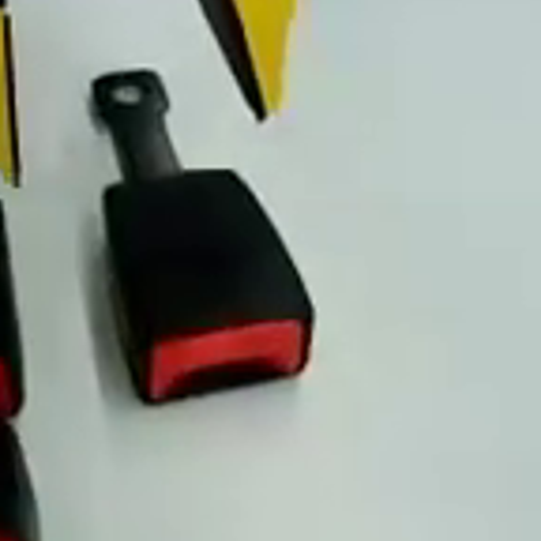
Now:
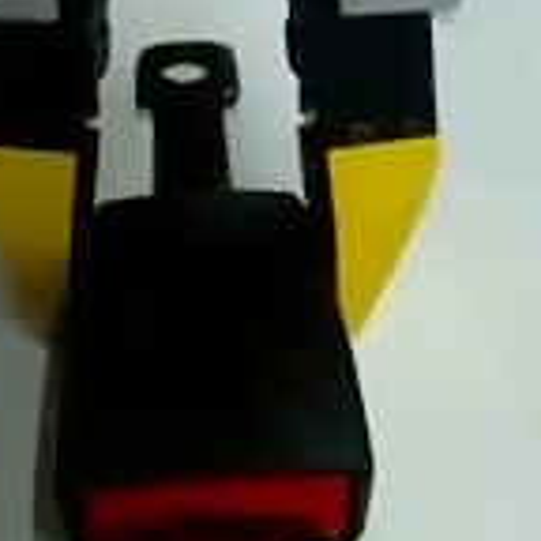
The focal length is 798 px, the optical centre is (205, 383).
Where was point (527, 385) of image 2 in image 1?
[398, 280]
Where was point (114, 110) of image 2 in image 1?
[88, 125]
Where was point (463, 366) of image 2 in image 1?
[353, 271]
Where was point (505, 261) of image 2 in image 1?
[374, 203]
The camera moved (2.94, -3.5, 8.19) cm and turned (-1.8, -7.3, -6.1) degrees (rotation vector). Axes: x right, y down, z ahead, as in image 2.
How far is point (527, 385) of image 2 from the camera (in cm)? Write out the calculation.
In image 1: (398, 280)
Lens distortion: too large to triangulate
Estimated depth ≈ 17.4 cm
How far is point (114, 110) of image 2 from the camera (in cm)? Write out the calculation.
In image 1: (88, 125)
Lens distortion: too large to triangulate
Estimated depth ≈ 21.2 cm
